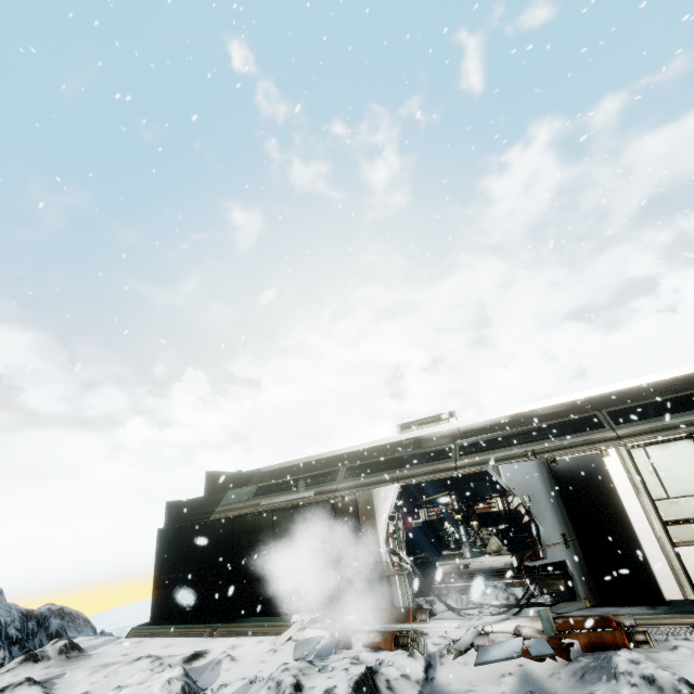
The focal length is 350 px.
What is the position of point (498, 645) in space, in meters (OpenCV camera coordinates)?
(2.54, 5.02, 5.84)

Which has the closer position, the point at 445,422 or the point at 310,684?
the point at 310,684

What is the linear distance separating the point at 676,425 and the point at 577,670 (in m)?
5.23

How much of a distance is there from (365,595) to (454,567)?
247 inches

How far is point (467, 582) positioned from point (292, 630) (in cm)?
643

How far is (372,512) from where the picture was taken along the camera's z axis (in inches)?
347

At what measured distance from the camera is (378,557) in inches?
331

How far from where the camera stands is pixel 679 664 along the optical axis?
4.33 metres

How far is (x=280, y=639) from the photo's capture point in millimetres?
8016

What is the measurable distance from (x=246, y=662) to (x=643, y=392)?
11.7m

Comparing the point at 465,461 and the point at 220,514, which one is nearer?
the point at 465,461

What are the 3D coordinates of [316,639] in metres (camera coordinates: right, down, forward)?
(-0.67, 6.30, 7.48)

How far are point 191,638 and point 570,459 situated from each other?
10.9m

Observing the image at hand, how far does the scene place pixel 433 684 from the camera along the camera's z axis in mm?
5648

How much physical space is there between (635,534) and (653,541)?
10.4 inches

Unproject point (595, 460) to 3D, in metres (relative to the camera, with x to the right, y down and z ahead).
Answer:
(5.34, 2.43, 7.45)

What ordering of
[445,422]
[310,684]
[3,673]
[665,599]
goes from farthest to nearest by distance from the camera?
1. [445,422]
2. [3,673]
3. [665,599]
4. [310,684]

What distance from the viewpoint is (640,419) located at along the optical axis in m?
11.6

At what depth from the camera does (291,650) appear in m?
7.60

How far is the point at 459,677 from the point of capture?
5.68 metres

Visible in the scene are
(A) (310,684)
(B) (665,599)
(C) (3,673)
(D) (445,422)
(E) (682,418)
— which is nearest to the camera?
(A) (310,684)

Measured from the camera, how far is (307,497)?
1058cm

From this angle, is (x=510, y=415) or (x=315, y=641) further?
(x=510, y=415)
